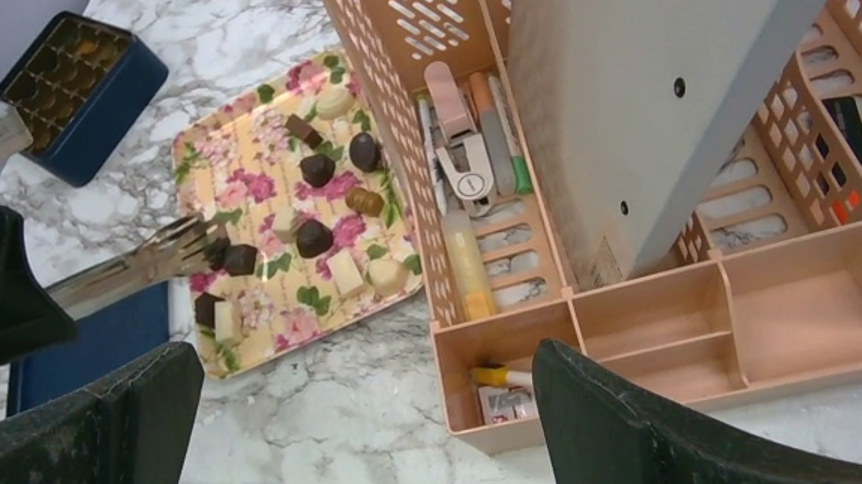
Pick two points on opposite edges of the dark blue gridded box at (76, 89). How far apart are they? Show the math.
True span ≈ 18.1 cm
Edges: (27, 156), (121, 30)
Apparent span = √((121 − 27)² + (156 − 30)²) = 157 px
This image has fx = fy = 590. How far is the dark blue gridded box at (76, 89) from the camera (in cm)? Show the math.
Distance = focal length × true span / apparent span = 590 × 18.1 / 157 = 68.0 cm
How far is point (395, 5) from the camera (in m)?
0.442
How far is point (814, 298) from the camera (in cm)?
34.7
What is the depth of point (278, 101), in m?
0.610
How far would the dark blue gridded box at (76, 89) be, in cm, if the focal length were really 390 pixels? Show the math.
Distance = focal length × true span / apparent span = 390 × 18.1 / 157 = 45.0 cm
